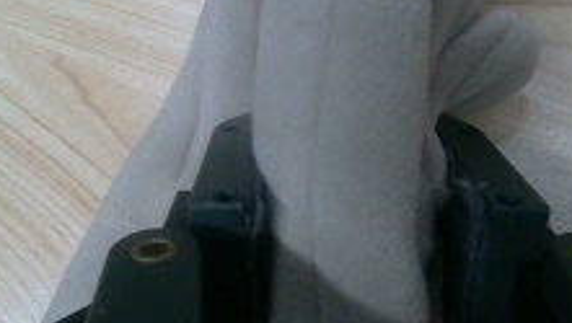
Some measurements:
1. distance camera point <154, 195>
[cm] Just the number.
11.3
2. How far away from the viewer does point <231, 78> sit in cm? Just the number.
9.9
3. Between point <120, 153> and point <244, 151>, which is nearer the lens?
point <244, 151>
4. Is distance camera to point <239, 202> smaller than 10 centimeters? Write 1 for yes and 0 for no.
1
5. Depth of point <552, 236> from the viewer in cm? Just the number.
7.2
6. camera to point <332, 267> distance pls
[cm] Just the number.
7.6
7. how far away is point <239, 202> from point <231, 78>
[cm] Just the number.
3.2
